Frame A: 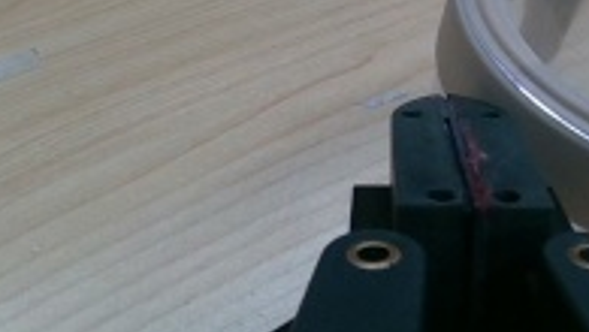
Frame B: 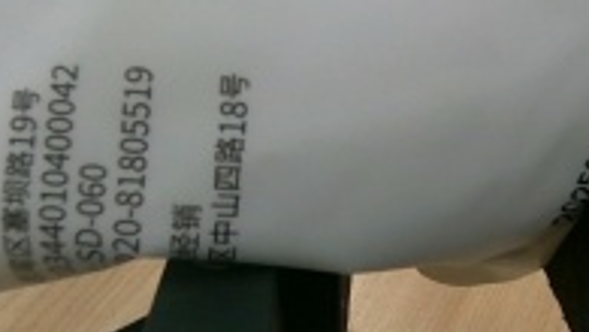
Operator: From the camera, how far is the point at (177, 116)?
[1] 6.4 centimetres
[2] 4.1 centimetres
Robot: 1
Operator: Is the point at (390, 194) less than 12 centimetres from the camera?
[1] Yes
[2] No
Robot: 1
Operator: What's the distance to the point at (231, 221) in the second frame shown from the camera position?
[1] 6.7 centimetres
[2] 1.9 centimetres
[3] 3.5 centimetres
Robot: 1
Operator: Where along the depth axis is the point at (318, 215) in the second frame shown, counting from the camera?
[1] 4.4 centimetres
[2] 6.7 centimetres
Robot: 2
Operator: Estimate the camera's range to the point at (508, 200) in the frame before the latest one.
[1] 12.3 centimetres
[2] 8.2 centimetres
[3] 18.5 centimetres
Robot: 2
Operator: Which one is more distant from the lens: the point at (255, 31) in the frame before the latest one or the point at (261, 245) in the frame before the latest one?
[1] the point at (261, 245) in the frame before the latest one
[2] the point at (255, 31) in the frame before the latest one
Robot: 2
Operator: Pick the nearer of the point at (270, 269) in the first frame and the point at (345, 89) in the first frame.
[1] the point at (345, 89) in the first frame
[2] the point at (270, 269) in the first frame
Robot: 2
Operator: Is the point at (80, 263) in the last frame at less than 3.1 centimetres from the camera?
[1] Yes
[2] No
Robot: 2
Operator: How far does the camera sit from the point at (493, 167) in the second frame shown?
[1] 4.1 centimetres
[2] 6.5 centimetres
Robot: 2
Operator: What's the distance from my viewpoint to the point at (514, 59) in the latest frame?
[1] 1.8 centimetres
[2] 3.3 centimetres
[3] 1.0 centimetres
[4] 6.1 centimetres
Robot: 4
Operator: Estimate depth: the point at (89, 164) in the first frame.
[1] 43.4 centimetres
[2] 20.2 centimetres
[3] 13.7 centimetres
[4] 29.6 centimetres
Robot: 2
